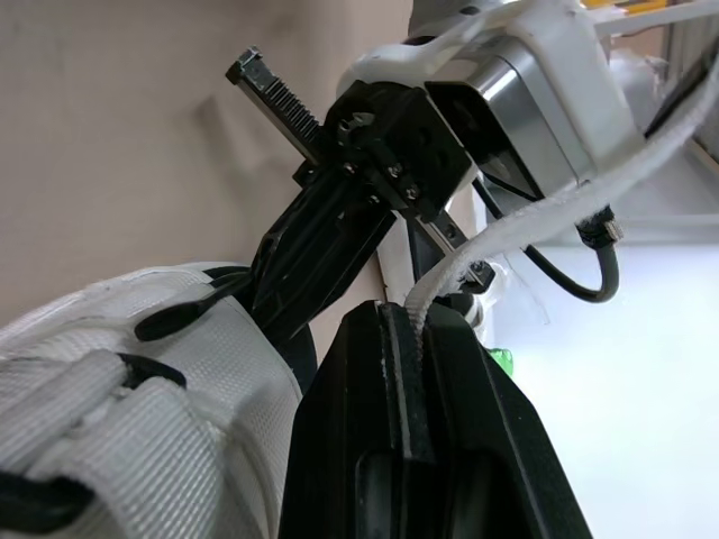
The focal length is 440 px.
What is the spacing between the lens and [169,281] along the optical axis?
0.140m

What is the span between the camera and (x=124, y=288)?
0.133 m

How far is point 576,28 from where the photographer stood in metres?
0.098

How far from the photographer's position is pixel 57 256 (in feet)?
0.403

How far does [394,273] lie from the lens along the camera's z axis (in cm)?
34.5

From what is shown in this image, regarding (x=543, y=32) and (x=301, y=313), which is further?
(x=301, y=313)

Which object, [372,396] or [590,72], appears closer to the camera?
[372,396]

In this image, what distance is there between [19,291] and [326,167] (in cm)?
9.8

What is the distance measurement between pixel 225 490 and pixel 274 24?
0.223m

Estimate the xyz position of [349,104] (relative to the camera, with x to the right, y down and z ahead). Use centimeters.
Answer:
(-0.3, -6.0, 15.8)

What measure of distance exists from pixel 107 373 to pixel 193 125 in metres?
0.128

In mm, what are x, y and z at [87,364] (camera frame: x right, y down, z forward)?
(-45, 15, 73)

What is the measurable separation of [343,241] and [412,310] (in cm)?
7.6

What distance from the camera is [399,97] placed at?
140 millimetres

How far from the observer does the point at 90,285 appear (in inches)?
5.14

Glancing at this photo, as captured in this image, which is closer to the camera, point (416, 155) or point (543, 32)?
point (543, 32)

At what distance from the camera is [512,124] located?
102 mm
